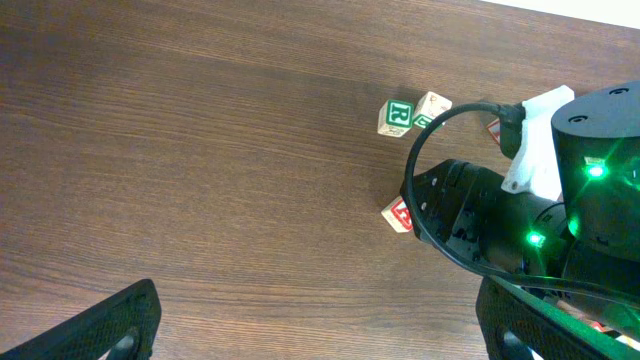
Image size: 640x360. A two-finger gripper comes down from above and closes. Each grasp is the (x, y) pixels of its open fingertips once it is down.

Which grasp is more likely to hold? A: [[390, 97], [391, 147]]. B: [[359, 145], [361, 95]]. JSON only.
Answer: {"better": "A", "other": "misses"}

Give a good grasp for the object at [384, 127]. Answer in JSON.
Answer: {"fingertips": [[385, 98], [402, 146]]}

